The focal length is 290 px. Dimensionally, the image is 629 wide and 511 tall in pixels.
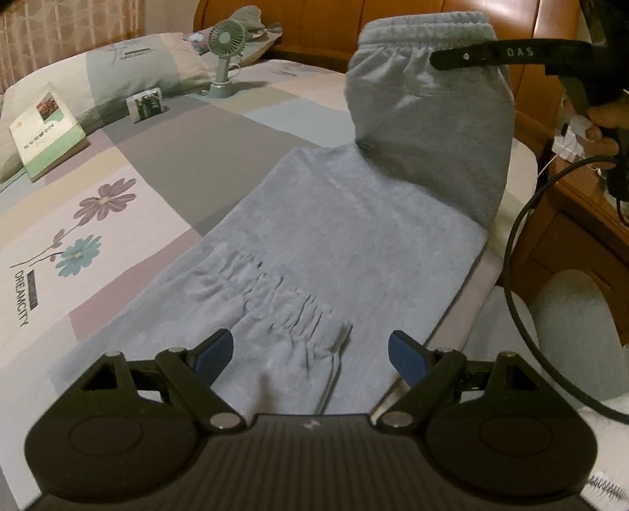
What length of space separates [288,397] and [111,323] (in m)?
0.160

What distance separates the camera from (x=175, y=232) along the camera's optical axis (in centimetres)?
29.9

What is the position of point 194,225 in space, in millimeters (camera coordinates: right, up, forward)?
(-130, 45, 305)

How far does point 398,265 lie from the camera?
27.2 centimetres

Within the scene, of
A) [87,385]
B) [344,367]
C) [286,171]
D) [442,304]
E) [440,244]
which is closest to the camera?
[87,385]

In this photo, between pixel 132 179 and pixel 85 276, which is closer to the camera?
pixel 85 276

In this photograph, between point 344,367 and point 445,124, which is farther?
point 445,124

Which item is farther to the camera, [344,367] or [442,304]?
[442,304]

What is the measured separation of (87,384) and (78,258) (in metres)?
0.300

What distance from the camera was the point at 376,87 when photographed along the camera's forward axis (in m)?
0.253

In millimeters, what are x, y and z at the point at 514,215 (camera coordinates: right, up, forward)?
(302, 75, 359)

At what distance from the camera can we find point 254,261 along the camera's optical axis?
0.243 meters

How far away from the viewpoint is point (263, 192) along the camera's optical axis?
325 millimetres

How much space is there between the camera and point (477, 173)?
0.266m

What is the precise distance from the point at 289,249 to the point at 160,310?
0.131 m

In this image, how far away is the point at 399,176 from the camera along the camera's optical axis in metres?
0.362

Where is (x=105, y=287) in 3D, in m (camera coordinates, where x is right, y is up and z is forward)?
(-0.210, -0.022, 0.245)

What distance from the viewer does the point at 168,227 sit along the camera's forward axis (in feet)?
0.994

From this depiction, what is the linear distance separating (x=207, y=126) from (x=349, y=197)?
334 millimetres

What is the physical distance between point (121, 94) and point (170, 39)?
10.54 inches

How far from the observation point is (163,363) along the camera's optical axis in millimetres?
83

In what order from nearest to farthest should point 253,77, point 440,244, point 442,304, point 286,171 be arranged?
point 442,304 < point 440,244 < point 286,171 < point 253,77

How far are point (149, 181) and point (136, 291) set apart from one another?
0.198 metres
